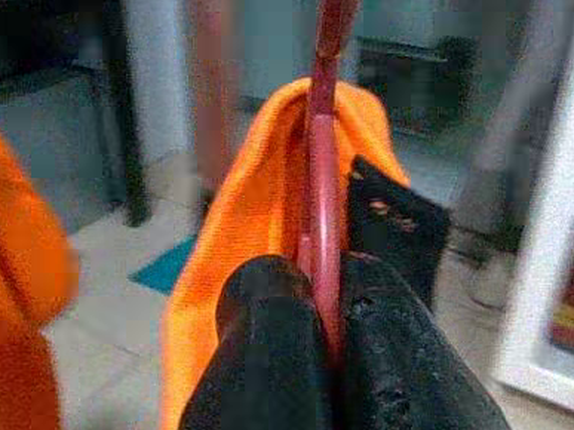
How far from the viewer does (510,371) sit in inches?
43.03

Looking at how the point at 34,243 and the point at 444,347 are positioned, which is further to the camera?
the point at 34,243

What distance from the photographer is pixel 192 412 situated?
0.214 feet

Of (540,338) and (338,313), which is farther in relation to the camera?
(540,338)

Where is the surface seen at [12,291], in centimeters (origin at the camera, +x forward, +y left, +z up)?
(45.7, 21.2, -5.9)

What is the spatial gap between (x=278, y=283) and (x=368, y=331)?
0.054 feet

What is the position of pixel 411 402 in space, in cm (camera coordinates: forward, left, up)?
(6.3, -1.3, -1.9)

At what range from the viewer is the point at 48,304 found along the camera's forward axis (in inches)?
19.00

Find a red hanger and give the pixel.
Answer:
(327, 123)

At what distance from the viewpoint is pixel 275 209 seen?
13.5 cm

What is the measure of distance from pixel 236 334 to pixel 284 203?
64 mm

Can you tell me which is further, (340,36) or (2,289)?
(2,289)

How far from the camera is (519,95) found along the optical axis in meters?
1.121

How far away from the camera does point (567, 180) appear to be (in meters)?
0.895

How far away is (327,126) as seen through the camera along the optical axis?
10.7 centimetres

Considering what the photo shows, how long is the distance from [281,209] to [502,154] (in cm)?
112.2

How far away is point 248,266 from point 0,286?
40.7 cm

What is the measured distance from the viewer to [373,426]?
62 mm
